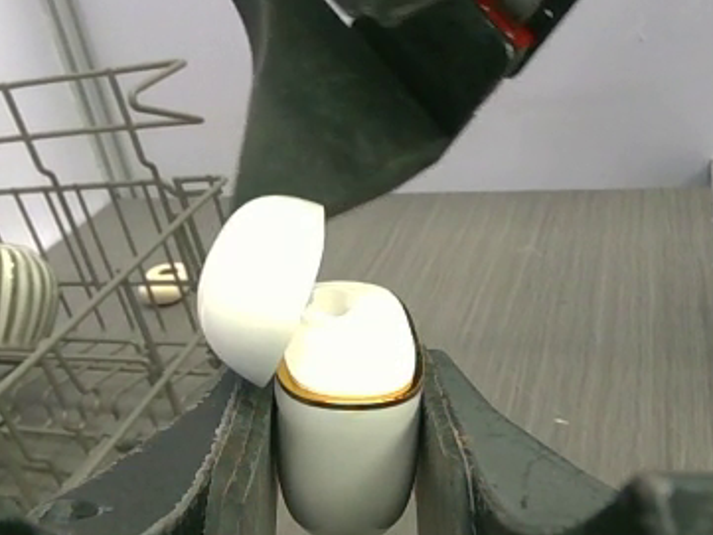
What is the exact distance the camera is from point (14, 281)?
53.6 centimetres

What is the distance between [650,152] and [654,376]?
0.332 m

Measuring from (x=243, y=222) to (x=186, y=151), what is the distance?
88.6 centimetres

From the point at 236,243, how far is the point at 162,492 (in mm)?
41

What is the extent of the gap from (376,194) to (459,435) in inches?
4.89

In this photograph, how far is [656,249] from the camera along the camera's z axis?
65.3 cm

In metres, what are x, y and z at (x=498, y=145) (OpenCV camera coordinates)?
(0.150, -0.129, 0.817)

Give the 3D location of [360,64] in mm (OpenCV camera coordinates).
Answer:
(1, -61, 231)

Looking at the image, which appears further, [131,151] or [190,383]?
[131,151]

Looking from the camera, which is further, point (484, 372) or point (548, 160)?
point (548, 160)

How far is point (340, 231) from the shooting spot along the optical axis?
0.793 meters

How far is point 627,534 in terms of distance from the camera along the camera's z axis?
0.124 ft

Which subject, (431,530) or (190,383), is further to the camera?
(190,383)

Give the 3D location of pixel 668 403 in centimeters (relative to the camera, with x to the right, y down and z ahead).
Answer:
(19.7, 8.6, 48.4)

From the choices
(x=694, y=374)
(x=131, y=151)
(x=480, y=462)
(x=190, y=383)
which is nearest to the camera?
(x=480, y=462)

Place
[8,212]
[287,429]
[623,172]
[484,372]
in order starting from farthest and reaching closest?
[8,212] → [623,172] → [484,372] → [287,429]

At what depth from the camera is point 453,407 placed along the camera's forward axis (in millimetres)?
107

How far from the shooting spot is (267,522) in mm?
111

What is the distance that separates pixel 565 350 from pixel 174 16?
599mm

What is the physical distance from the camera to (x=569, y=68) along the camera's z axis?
756mm

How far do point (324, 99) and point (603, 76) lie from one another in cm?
60.1

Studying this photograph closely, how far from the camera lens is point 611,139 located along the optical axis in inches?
30.50

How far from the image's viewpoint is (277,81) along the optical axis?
0.215 meters
